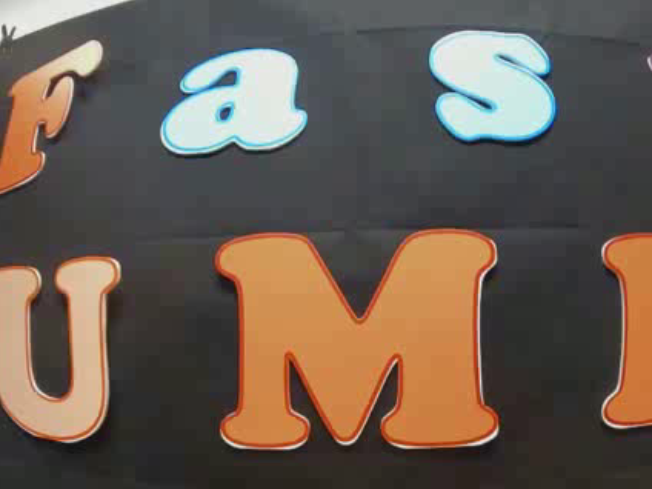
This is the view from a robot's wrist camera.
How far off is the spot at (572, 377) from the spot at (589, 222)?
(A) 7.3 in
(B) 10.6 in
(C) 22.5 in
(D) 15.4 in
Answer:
(B)
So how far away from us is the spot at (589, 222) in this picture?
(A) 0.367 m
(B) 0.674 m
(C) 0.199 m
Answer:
(B)
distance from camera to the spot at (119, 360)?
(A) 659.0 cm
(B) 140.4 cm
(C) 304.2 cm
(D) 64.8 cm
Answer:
(D)
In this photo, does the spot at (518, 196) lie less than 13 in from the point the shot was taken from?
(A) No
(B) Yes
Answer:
(A)
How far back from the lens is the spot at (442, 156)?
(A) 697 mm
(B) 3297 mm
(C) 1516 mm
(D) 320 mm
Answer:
(A)
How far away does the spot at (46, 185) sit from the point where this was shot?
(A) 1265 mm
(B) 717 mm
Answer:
(B)
